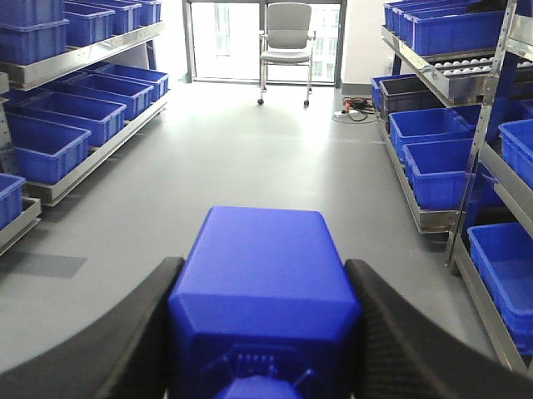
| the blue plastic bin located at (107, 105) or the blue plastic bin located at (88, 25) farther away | blue plastic bin located at (107, 105) |
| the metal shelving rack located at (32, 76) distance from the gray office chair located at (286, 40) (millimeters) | 2819 |
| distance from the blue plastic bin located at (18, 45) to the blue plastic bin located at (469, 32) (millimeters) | 1870 |
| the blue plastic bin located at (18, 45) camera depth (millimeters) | 1634 |
